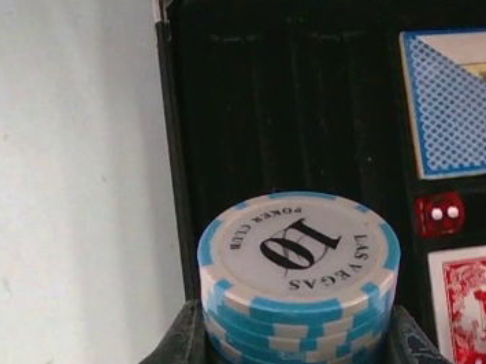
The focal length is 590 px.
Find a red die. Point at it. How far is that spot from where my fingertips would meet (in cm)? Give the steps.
Where the fingertips would meet: pixel (306, 313), depth ≈ 14.9 cm
Red die: pixel (438, 208), depth ≈ 25.7 cm
Ahead = object depth − fingertip depth = 25.7 − 14.9 = 10.8 cm
Right of the fingertips ≈ 5.6 cm
Down from the fingertips ≈ -3.3 cm
Distance = √(ahead² + right² + down²) = √(10.8² + 5.6² + (-3.3)²) = 12.6 cm
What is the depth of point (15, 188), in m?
0.244
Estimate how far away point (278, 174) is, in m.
0.240
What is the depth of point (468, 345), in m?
0.256
